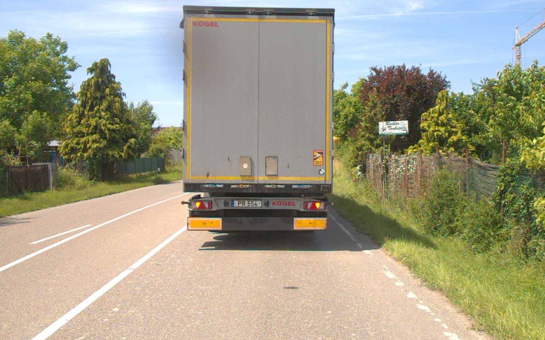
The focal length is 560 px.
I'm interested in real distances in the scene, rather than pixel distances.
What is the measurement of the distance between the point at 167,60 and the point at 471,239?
6020 mm

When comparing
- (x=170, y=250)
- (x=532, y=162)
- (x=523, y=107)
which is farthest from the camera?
(x=523, y=107)

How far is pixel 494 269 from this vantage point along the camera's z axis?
26.5 ft

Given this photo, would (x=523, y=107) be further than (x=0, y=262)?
Yes

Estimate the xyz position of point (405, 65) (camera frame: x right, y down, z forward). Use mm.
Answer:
(8169, -6083, 33839)

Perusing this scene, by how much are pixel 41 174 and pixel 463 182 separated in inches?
886

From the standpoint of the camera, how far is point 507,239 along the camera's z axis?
9195mm

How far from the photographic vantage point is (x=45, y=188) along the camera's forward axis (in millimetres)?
28387

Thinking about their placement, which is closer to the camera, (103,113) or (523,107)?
(523,107)

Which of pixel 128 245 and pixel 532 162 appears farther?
pixel 128 245

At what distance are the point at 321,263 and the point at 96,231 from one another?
5.98m

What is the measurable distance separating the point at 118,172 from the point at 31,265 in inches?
1247

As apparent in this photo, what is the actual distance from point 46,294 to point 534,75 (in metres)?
15.5

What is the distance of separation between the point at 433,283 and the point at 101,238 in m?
6.78

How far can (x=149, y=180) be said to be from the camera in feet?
133

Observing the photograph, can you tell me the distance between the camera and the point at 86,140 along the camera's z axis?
1346 inches

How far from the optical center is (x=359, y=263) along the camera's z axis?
27.7 feet

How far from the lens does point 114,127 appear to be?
3477 centimetres

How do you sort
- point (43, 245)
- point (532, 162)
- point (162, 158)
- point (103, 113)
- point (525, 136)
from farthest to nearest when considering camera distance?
point (162, 158) → point (103, 113) → point (525, 136) → point (43, 245) → point (532, 162)

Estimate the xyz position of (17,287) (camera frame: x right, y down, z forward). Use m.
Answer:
(-3.07, 1.35, 6.87)

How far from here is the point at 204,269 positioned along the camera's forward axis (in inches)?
309

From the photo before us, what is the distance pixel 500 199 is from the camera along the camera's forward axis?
939 cm

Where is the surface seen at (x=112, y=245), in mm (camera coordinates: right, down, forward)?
(-2876, 1298, 10162)
